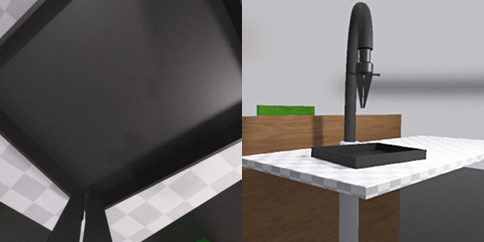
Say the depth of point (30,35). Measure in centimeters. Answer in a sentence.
Point (30,35) sits 23.5 cm from the camera.

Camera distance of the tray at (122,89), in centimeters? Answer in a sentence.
The distance from the camera to the tray at (122,89) comes out to 26.8 cm.

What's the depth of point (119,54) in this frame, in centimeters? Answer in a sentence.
The distance from the camera to point (119,54) comes out to 24.8 cm.

